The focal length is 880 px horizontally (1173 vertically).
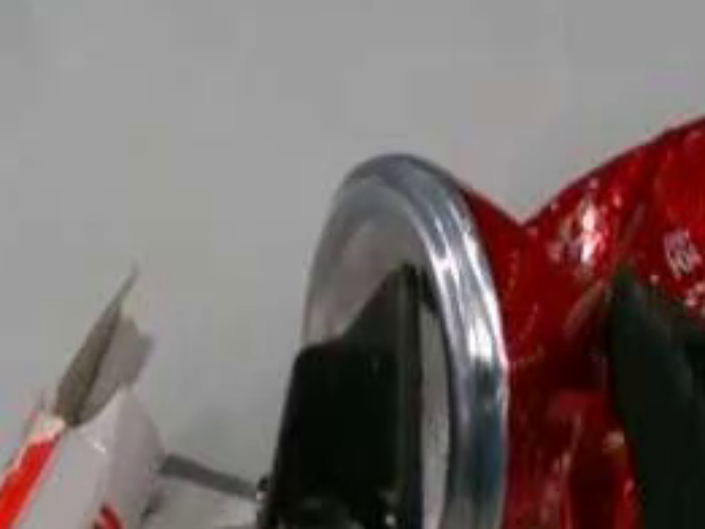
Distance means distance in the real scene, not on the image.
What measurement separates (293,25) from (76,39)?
2.93 inches

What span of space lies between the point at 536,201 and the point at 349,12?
0.092 meters

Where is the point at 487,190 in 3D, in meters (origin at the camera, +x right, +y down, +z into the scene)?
(0.031, -0.013, 0.201)

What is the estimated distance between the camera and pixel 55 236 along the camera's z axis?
0.753 feet

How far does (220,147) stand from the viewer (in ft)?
0.774

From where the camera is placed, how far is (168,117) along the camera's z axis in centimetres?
25.1

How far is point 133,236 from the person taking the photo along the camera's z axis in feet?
0.728

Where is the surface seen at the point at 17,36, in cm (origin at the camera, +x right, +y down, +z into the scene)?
(-11.0, -5.7, 30.1)

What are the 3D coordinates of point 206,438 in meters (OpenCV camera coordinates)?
(-0.029, 0.026, 0.177)

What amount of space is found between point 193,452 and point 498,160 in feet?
0.285

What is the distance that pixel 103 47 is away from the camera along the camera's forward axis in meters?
0.282

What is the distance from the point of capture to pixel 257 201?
21.8 cm

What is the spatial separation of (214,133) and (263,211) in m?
0.034

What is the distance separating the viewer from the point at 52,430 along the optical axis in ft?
0.448

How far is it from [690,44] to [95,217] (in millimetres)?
155

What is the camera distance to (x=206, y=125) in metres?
0.244

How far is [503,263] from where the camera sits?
13.5cm

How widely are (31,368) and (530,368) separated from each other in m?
0.123
